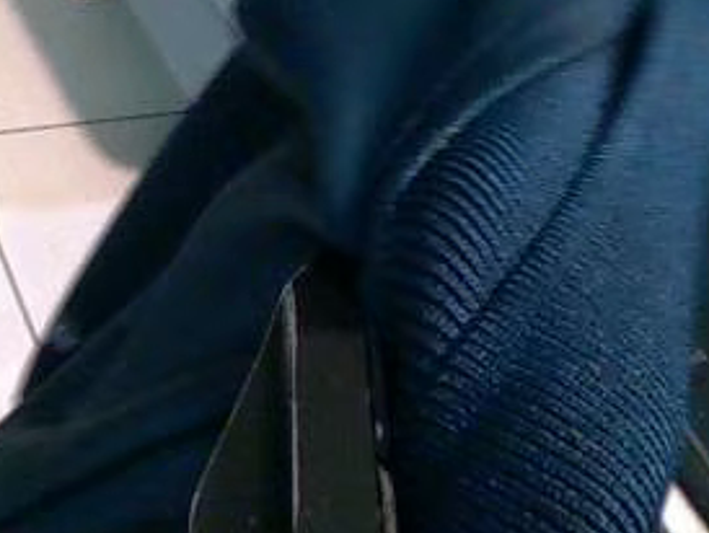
Prompt: Q: distance between the spot at pixel (x=329, y=169) and the spot at pixel (x=637, y=45), in m?
Response: 0.037

Prompt: Tell me the distance from the viewpoint to the spot at pixel (x=490, y=1). I need it in m.
Response: 0.112

Prompt: How far would I have to move to get from the spot at pixel (x=490, y=1) to the spot at pixel (x=573, y=275) in a straight line, in m?
Response: 0.041

Prompt: Relative to the camera, is the spot at pixel (x=376, y=78) farther off than the spot at pixel (x=671, y=324)? (Y/N)
Response: Y

Prompt: How far from the camera would you say the spot at pixel (x=573, y=275) is, in m?
Response: 0.083

Prompt: Say the depth of the spot at pixel (x=329, y=169). I need it in m.
Response: 0.102

Prompt: Quick one: depth of the spot at pixel (x=575, y=115), in m?
Response: 0.099

